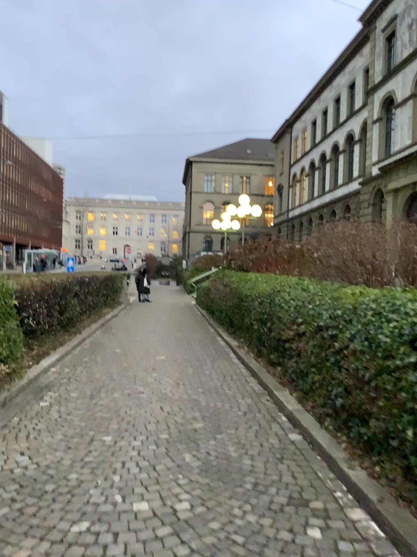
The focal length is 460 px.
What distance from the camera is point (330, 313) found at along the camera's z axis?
15.2ft

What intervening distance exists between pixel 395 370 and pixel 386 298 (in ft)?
3.58

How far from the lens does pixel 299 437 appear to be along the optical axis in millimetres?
4004

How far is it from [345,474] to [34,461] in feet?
7.43

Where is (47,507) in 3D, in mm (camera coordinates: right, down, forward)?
(-970, 1420, 2789)

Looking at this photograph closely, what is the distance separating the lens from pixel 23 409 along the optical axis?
4730mm

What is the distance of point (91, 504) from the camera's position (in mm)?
2807

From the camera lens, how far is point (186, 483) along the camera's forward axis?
3.10m

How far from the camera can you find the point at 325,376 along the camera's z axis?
4.37 meters

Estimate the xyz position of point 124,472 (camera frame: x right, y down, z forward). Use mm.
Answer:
(-593, 1410, 3252)

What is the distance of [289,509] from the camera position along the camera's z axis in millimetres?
2803

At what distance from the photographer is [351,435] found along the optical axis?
357cm

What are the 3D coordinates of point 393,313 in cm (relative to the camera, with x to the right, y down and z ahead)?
(152, 33, 376)

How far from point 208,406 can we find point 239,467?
4.77 feet

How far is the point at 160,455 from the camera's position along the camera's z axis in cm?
356
